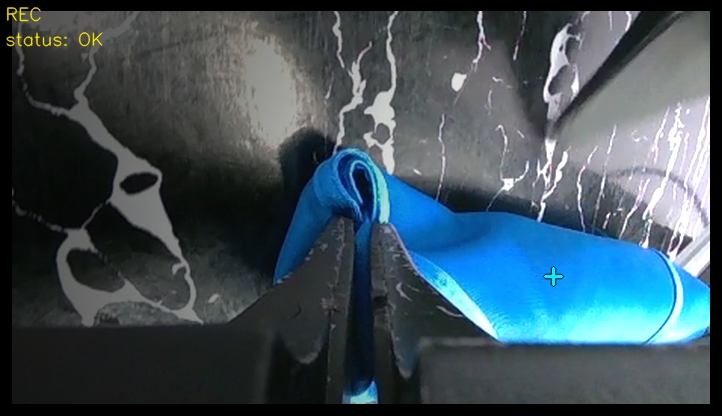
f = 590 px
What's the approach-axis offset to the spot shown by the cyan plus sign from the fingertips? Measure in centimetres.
1.3 centimeters
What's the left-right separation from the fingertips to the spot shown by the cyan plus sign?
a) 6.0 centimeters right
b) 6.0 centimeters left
a
